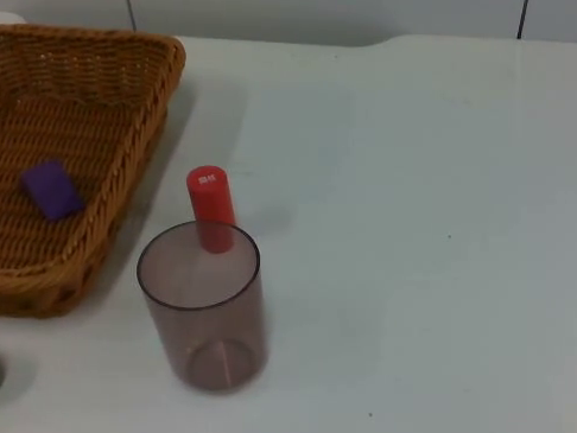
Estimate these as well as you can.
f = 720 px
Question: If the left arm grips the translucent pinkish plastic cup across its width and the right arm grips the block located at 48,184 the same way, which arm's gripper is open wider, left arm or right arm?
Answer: Left arm

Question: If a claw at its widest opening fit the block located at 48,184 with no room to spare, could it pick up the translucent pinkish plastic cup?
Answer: No

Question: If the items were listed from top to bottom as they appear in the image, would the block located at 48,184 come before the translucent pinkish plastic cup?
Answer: Yes

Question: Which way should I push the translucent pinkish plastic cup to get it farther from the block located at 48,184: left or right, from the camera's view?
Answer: Right

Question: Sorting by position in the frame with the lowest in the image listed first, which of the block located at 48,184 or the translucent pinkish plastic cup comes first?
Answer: The translucent pinkish plastic cup

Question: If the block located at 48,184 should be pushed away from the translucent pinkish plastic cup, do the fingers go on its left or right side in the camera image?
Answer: Right

